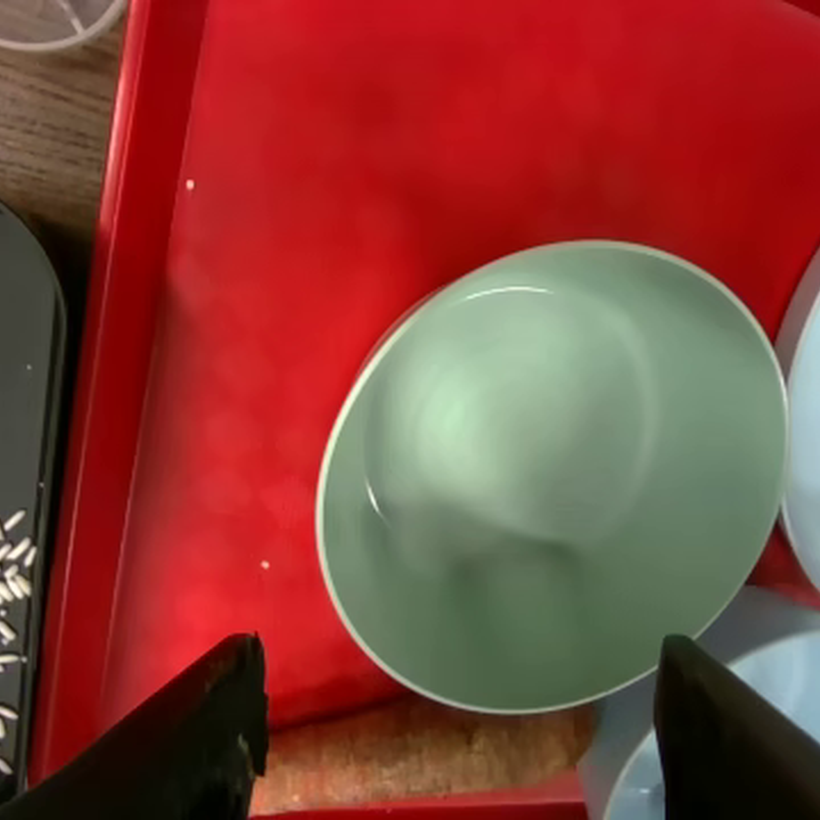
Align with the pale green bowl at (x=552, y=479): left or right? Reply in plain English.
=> With respect to the fingers, the pale green bowl at (x=552, y=479) is located on the right.
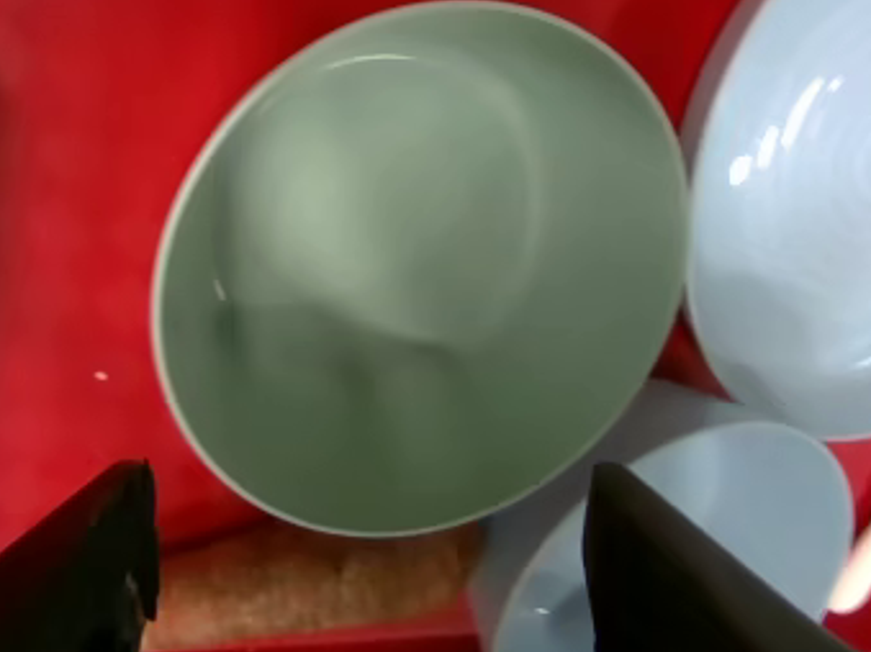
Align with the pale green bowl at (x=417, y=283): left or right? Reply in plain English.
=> With respect to the fingers, the pale green bowl at (x=417, y=283) is located on the right.
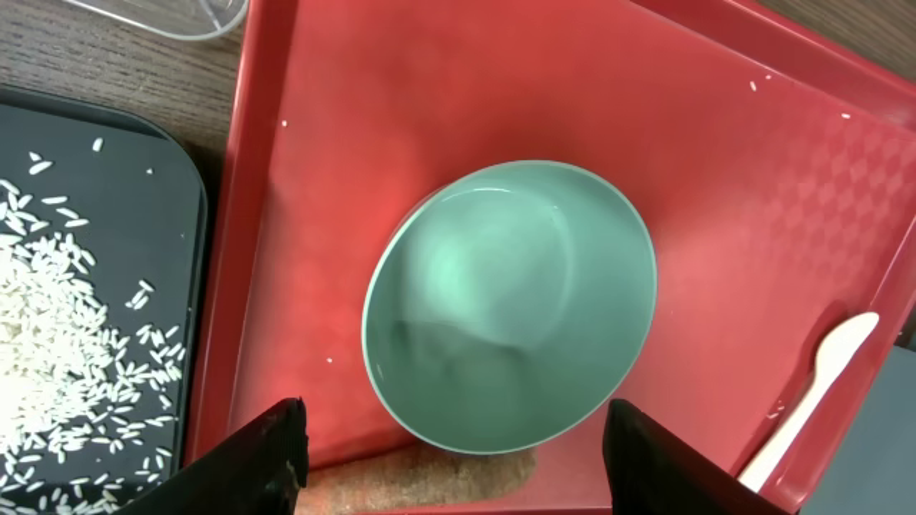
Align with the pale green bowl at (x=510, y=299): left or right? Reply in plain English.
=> With respect to the fingers, the pale green bowl at (x=510, y=299) is located on the right.
